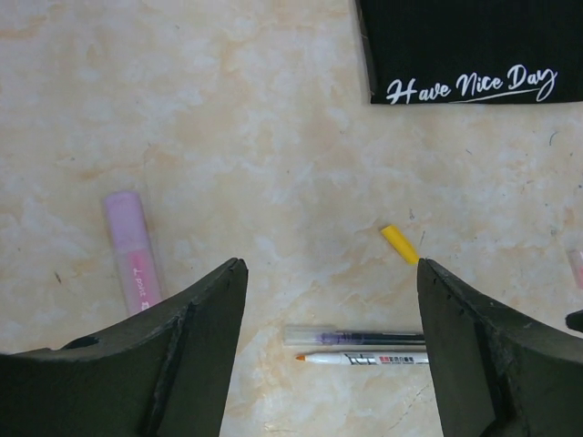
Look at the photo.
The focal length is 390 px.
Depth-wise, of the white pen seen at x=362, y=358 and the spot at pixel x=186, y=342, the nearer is the spot at pixel x=186, y=342.
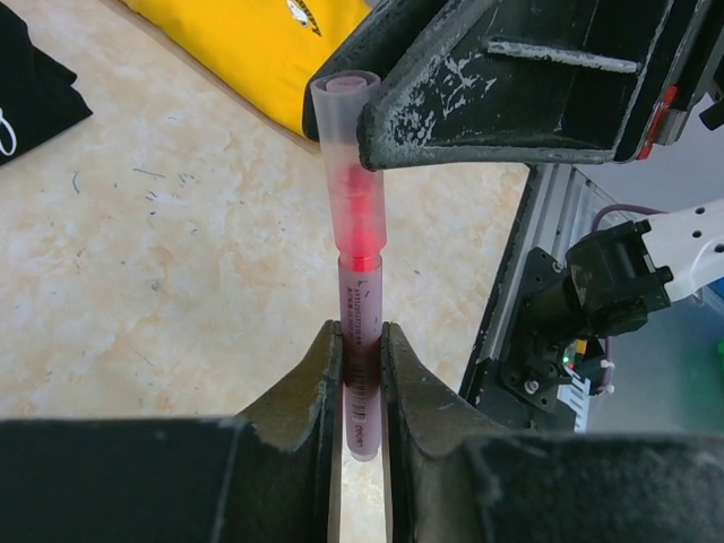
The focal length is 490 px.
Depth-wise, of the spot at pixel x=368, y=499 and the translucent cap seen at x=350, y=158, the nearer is the translucent cap seen at x=350, y=158.
